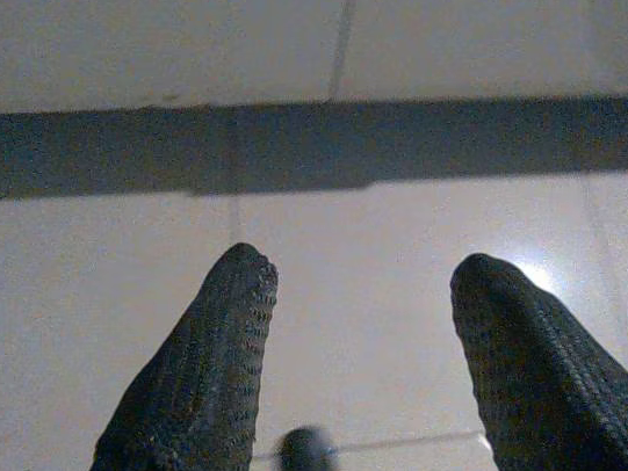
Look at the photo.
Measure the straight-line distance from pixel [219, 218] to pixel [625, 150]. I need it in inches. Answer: 27.8 inches.
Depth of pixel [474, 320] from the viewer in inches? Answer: 3.6 inches.
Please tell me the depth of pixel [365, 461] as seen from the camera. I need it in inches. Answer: 23.4 inches.
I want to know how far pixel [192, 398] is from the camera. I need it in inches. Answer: 2.5 inches.
